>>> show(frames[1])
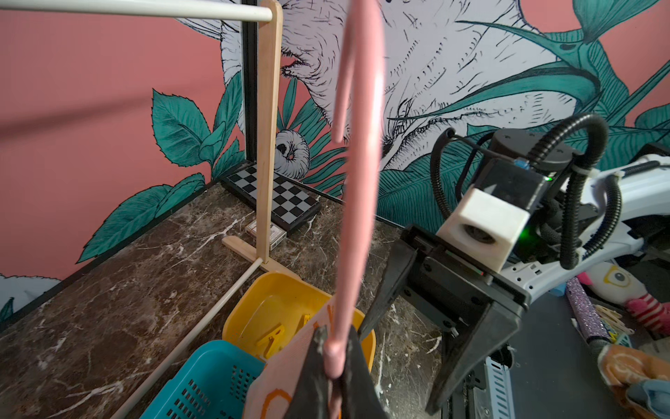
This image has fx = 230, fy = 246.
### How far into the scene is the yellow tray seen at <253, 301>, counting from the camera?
45.2 centimeters.

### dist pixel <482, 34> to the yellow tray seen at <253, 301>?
69.5 centimeters.

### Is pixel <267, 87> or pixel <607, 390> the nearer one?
Pixel <267, 87>.

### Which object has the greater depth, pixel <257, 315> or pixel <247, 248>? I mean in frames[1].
Pixel <247, 248>.

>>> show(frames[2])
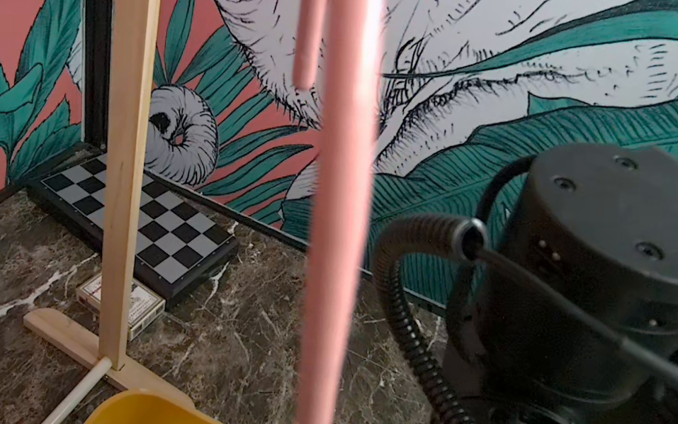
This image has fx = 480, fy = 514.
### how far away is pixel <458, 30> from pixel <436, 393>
54.9 centimeters.

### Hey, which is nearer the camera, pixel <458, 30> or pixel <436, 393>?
Pixel <436, 393>.

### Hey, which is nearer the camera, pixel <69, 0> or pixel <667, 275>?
Pixel <667, 275>.

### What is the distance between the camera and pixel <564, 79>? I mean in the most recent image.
62.3 centimeters.

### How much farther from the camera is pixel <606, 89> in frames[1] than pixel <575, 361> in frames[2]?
31.8 centimeters.

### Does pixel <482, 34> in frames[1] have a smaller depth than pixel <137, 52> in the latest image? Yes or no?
No.

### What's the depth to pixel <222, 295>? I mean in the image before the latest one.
48.4 centimeters.

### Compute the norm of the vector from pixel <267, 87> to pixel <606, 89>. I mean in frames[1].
66.4 centimeters.

